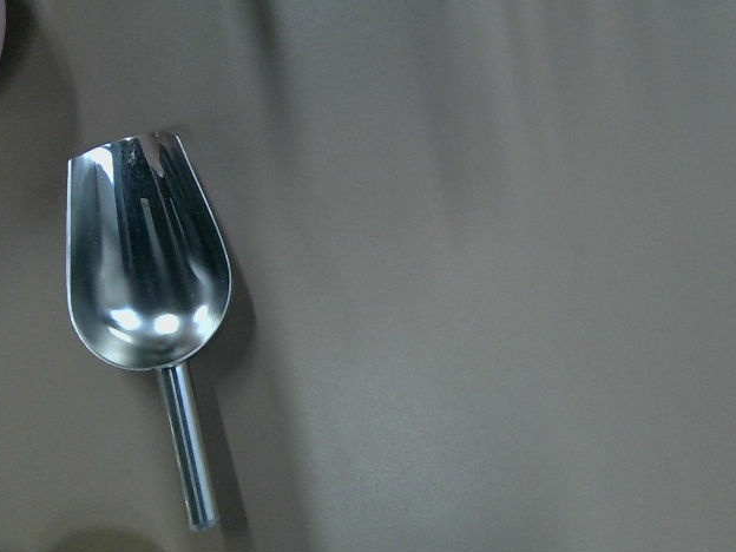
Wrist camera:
- the point at (31, 289) distance to camera: 0.36 m
- depth reading for the point at (702, 359): 0.36 m
- the point at (250, 513) camera distance: 0.37 m
- viewer distance to the point at (245, 204): 0.35 m
- depth reading for the point at (701, 288): 0.36 m
